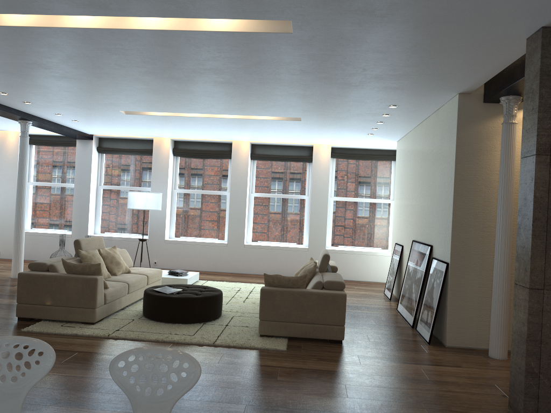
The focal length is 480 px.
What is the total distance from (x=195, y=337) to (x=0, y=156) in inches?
337

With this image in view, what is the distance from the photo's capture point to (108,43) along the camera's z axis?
4504 mm

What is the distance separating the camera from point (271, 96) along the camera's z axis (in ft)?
20.6

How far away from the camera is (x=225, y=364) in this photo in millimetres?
4579

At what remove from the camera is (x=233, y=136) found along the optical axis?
32.9ft

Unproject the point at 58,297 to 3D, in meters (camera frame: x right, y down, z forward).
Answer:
(-2.60, 1.09, 5.73)

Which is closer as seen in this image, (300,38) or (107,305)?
(300,38)

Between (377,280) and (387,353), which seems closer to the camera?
(387,353)

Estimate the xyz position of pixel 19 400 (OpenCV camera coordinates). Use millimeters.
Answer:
(-1200, 908, 2233)

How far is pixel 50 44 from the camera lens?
461 cm

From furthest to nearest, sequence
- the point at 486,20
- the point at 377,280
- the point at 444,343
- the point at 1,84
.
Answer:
the point at 377,280
the point at 1,84
the point at 444,343
the point at 486,20

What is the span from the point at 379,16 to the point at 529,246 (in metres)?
2.07

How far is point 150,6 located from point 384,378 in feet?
12.3

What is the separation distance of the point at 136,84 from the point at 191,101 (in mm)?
1030

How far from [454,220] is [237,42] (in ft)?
10.6

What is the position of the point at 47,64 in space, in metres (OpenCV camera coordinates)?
(-2.54, -1.58, 5.31)

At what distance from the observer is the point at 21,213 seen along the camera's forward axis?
875 cm

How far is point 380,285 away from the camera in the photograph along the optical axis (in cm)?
1013

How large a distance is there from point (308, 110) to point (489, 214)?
115 inches

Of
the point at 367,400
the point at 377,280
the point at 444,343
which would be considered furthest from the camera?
the point at 377,280

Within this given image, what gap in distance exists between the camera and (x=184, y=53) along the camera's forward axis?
4.68 m

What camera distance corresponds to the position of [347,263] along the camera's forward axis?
10.7 m

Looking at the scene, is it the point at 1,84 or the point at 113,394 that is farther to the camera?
the point at 1,84
